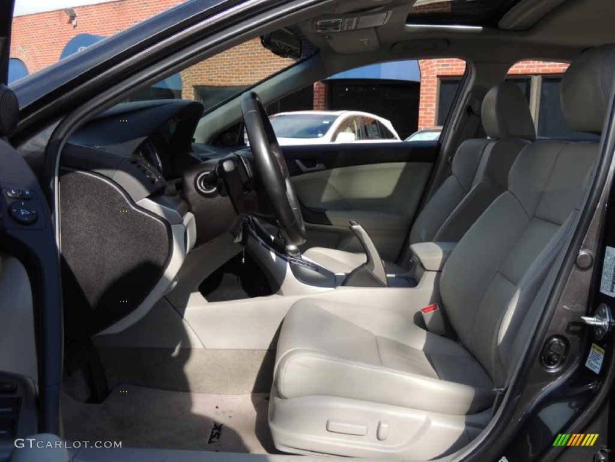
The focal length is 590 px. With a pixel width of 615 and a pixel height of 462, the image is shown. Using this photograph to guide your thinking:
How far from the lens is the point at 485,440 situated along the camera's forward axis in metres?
1.32

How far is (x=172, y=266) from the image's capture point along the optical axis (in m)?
1.55

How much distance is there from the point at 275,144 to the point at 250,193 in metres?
0.20

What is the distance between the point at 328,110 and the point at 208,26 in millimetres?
3104

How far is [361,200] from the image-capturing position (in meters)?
3.75

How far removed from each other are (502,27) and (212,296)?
6.65ft

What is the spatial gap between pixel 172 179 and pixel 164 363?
2.11 ft

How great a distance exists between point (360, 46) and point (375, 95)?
4.55 meters

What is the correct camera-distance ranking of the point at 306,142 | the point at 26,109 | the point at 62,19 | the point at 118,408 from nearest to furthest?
the point at 26,109 < the point at 118,408 < the point at 306,142 < the point at 62,19

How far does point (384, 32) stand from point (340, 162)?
3.44 ft

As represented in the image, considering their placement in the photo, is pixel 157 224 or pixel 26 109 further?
pixel 157 224

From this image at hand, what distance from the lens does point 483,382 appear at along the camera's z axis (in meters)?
1.72

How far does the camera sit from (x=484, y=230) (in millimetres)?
2080

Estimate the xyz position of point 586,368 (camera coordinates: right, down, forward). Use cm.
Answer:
(61, 30, 129)

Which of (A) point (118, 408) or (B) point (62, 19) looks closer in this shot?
(A) point (118, 408)

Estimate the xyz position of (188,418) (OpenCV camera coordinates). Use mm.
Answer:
(-386, 611, 1933)

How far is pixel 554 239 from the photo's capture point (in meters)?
1.52

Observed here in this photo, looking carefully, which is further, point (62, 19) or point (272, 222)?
point (62, 19)

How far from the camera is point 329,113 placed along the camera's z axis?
4.20 m

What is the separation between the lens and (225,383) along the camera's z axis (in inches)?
81.9

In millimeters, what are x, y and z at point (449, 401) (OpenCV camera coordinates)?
(359, 431, 1501)

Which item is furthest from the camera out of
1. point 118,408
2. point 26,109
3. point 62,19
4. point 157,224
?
point 62,19

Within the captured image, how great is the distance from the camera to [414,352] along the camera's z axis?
191 cm
